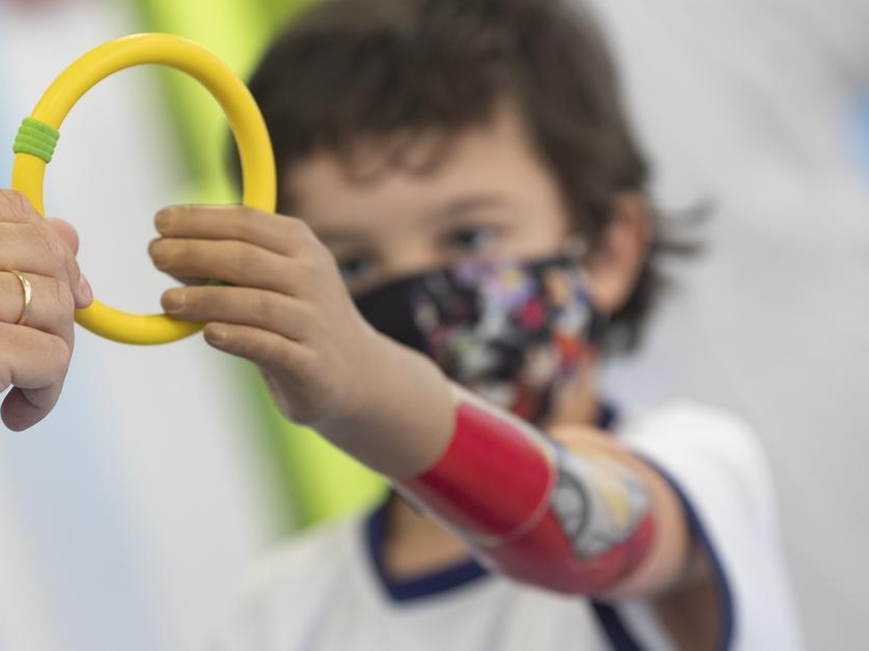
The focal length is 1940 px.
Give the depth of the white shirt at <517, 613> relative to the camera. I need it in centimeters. 119 centimeters from the camera.
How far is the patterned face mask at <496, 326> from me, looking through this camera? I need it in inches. The patterned face mask at <496, 326> sits about 44 inches away.
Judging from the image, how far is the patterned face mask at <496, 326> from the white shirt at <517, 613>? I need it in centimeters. Close to 20 centimeters.
